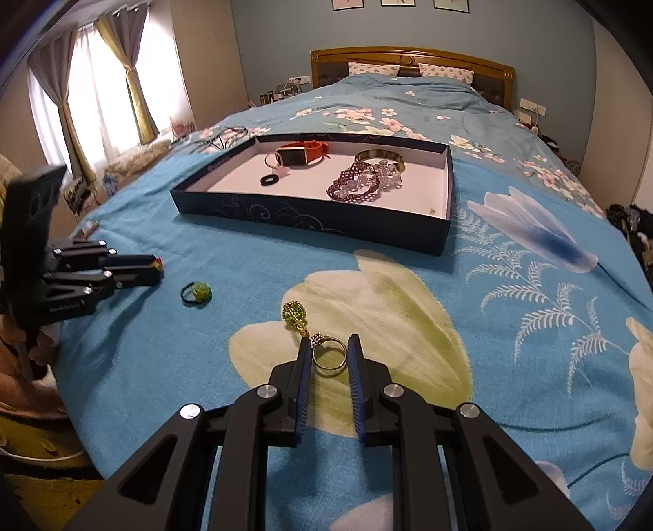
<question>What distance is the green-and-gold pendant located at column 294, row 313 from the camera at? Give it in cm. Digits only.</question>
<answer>14.6</answer>
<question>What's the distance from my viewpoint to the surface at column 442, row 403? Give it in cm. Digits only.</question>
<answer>10.5</answer>
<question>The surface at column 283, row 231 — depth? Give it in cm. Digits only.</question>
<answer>20.9</answer>
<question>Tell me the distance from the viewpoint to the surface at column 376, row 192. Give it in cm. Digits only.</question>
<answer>23.8</answer>
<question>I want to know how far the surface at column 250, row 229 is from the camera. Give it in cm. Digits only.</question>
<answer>21.8</answer>
